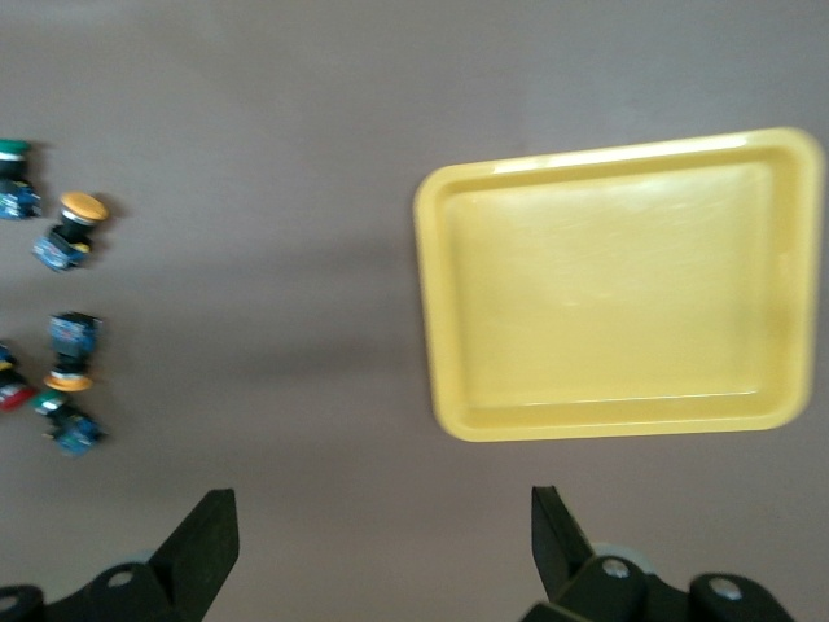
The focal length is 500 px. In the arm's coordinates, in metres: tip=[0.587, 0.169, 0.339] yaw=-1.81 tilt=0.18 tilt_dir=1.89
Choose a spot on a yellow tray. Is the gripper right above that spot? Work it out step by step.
Yellow tray: at (619, 290)
Where the gripper would land: (457, 301)
Offset right in the picture: about 0.152 m
Offset up in the picture: about 0.012 m
Picture right, in the arm's axes = (cos(yaw), sin(yaw)) = (cos(-1.81), sin(-1.81)) = (-0.237, -0.972)
Picture up, in the arm's axes = (-sin(yaw), cos(yaw)) = (0.972, -0.237)
Move = offset right * picture right + offset up * picture up = 0.152 * (-0.237, -0.972) + 0.012 * (0.972, -0.237) = (-0.024, -0.151) m
New position = tip + move = (0.587, 0.169) + (-0.024, -0.151) = (0.563, 0.018) m
Distance to move = sqrt((-0.024)^2 + (-0.151)^2) = 0.153 m
Lined up (within 0.02 m)? 0.153 >= 0.02, so no
